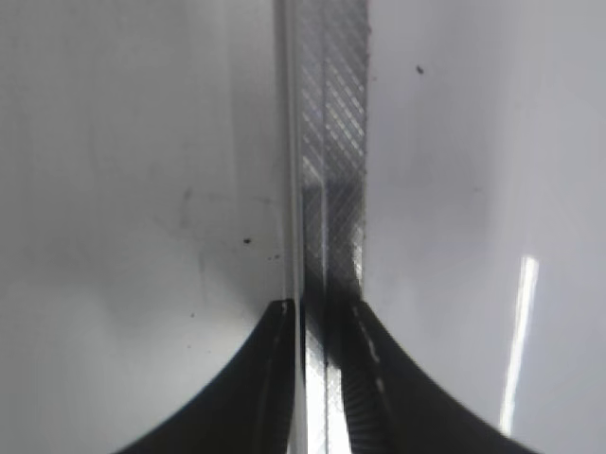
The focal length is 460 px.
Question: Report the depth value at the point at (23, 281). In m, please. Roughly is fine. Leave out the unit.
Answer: 0.11

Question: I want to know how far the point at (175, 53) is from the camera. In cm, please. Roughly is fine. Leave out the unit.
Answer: 9

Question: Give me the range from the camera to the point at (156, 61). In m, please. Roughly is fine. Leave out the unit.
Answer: 0.09

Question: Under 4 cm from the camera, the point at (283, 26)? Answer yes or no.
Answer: no

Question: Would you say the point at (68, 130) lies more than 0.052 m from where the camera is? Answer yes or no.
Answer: yes

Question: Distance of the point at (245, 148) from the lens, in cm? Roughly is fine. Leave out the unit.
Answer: 10

